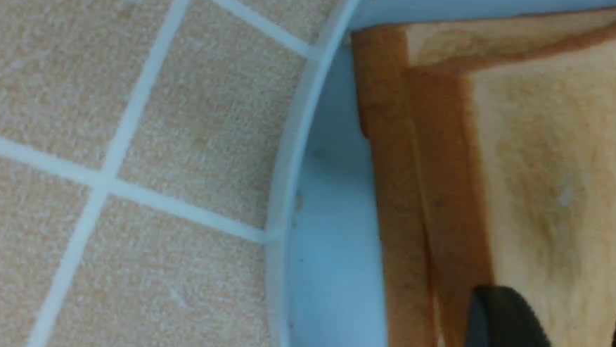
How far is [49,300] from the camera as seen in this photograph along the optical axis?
0.375 ft

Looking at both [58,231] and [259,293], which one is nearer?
[58,231]

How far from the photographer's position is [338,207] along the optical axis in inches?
5.59

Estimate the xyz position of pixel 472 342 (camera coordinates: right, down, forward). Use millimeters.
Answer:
(29, 30, 110)

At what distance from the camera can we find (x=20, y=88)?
0.352ft

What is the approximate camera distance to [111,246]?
0.392 feet

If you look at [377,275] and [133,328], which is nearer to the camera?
[133,328]

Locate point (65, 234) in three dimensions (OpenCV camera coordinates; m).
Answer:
(-0.043, 0.011, 0.115)

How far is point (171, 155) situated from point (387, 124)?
0.05 m

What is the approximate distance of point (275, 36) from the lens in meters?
0.13

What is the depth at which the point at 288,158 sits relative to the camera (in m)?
0.13

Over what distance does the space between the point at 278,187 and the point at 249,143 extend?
1.1 cm

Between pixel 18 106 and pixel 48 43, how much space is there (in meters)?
0.01

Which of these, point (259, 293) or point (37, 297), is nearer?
point (37, 297)

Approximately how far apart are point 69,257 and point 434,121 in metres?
0.07

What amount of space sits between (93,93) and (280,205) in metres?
0.04

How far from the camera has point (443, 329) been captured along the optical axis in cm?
13.8

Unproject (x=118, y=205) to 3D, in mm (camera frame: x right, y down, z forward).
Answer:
(-35, 6, 120)

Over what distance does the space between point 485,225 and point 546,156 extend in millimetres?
22

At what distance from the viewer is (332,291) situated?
0.14m

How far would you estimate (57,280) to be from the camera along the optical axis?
115 millimetres
